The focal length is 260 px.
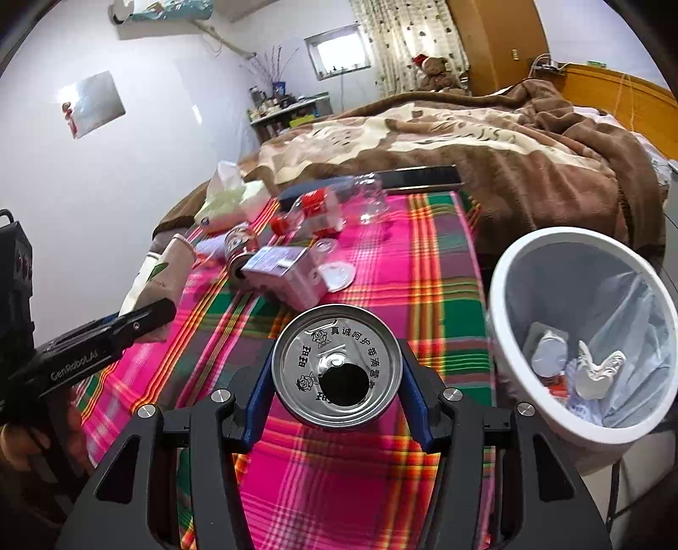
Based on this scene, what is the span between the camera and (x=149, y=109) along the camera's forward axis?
3.615 ft

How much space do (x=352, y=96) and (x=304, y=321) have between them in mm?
2735

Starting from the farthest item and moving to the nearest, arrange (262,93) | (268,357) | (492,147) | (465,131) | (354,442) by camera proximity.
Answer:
(262,93) > (465,131) > (492,147) > (354,442) > (268,357)

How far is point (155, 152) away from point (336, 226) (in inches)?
64.16

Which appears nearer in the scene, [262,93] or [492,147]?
[492,147]

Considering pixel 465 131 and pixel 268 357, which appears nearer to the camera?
pixel 268 357

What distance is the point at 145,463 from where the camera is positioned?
0.136 feet

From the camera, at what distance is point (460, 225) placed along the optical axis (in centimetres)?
27.1

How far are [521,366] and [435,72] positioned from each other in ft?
8.475

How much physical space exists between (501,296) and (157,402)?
34.0cm

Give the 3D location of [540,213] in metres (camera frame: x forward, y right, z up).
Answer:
(0.423, 0.457, 0.148)

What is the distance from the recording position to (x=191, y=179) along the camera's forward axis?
1546 mm

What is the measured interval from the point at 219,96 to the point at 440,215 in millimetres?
2333

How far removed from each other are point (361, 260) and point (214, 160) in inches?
77.63

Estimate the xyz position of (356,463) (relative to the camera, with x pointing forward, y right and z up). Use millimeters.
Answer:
(131, 15, -112)

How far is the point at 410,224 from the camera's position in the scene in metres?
0.300

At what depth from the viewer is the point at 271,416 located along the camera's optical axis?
17.1cm

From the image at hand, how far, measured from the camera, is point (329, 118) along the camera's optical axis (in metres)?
1.510

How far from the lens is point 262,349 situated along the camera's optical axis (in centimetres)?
10.4

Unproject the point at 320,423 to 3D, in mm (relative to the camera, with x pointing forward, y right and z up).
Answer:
(84, -4, -52)

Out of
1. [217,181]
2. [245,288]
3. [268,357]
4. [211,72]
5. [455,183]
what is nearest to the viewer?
[268,357]

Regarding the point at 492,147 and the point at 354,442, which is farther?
the point at 492,147

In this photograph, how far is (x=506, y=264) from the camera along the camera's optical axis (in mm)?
200
